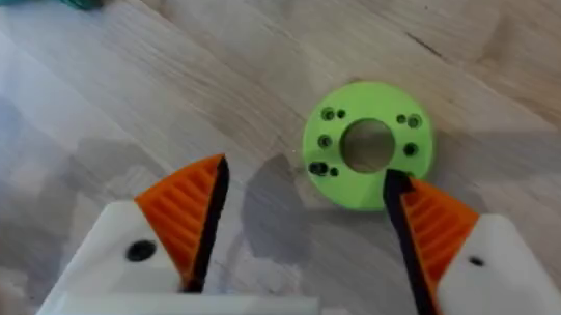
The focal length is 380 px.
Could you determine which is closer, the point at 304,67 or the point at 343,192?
the point at 343,192

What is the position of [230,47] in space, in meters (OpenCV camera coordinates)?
(-0.038, -0.085, 0.295)

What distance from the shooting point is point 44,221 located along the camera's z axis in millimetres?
331

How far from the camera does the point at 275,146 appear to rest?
0.286m

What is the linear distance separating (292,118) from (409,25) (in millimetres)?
107

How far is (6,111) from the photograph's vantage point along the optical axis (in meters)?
0.341

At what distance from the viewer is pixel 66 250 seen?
0.326 metres

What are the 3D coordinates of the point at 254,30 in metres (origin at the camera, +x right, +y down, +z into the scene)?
(-0.020, -0.097, 0.290)

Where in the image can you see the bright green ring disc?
[367, 144]

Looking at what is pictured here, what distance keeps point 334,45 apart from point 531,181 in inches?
6.52

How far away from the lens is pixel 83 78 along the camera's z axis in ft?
1.062

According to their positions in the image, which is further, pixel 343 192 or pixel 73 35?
pixel 73 35

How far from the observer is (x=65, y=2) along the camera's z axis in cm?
31.2

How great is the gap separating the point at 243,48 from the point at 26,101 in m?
0.196

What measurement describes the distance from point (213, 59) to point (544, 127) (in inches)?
9.53

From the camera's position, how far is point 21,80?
0.338m

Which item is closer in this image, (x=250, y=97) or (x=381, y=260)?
(x=381, y=260)

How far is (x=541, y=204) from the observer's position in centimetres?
24.4
